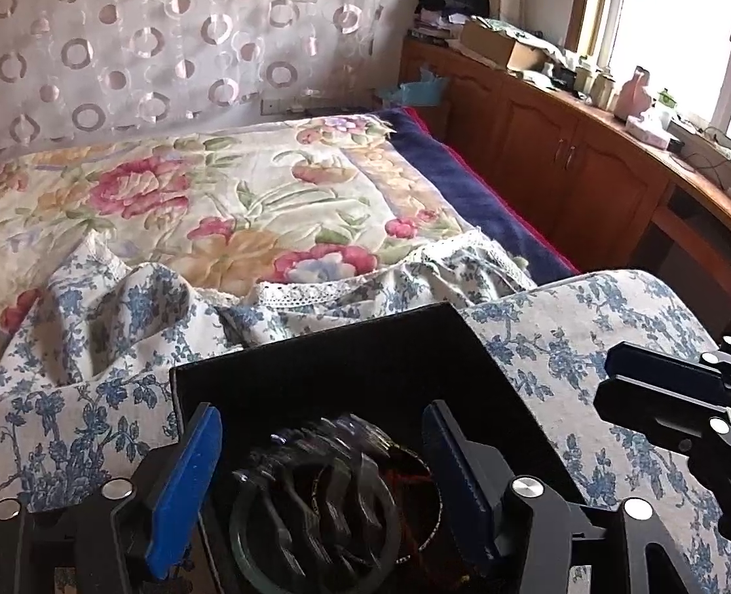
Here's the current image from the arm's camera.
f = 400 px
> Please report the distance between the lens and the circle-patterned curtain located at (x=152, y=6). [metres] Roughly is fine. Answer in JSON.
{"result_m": 1.21}
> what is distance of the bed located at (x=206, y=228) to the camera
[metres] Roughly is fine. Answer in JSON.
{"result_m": 0.74}
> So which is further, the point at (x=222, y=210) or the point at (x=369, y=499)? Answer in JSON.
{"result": "point at (x=222, y=210)"}
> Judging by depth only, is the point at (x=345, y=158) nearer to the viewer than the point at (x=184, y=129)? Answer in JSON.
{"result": true}
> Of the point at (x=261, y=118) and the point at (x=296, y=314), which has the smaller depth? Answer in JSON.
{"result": "point at (x=296, y=314)"}
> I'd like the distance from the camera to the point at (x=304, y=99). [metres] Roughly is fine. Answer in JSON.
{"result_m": 1.83}
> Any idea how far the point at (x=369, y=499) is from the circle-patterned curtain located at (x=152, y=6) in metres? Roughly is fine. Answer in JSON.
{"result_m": 1.92}
